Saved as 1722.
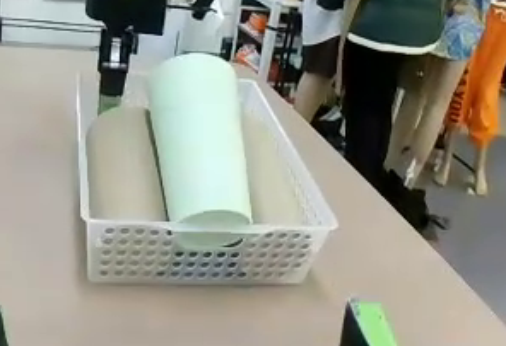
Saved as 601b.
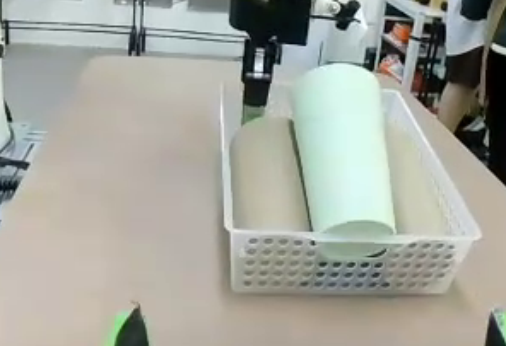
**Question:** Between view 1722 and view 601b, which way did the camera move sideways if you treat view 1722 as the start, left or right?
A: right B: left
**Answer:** B

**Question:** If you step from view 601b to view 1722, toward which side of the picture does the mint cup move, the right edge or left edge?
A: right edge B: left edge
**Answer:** B

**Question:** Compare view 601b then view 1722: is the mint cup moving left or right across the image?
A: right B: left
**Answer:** B

